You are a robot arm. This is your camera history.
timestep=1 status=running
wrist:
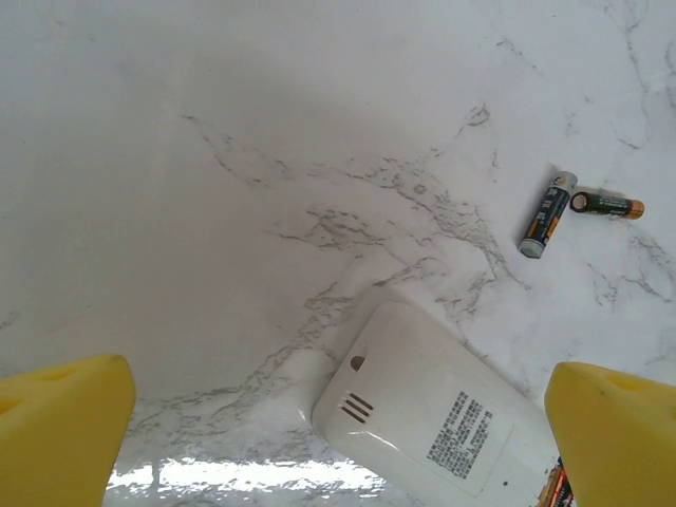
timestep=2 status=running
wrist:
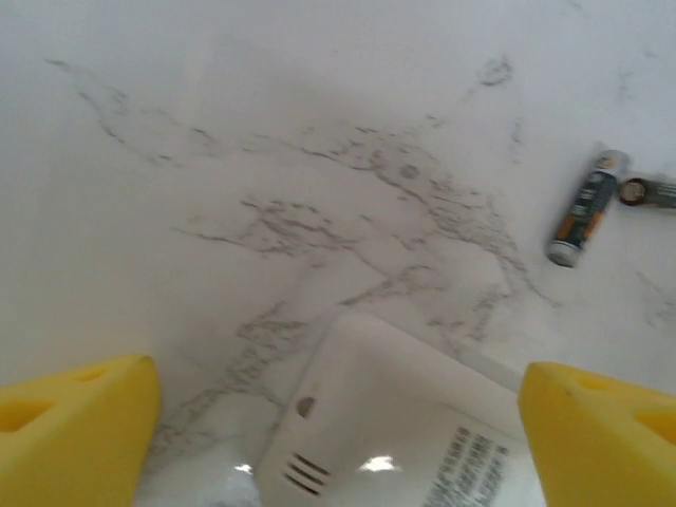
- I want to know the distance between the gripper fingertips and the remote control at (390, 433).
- 2.0 cm
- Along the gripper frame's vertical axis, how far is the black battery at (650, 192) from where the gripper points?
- up 2.1 cm
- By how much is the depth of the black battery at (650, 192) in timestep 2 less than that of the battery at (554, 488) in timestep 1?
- 2.5 cm
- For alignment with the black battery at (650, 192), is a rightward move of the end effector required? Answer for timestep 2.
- yes
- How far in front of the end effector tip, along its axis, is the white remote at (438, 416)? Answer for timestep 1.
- 2.7 cm
